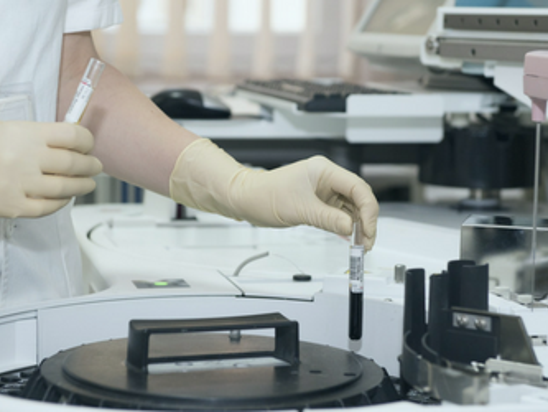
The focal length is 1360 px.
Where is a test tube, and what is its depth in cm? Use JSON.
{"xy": [356, 282], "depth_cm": 109.5}
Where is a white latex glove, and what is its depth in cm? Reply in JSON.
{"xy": [274, 191], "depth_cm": 128.7}
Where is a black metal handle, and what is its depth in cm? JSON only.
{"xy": [213, 325], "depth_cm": 102.5}
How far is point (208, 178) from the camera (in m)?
1.336
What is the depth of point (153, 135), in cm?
138.0
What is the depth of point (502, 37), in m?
1.720
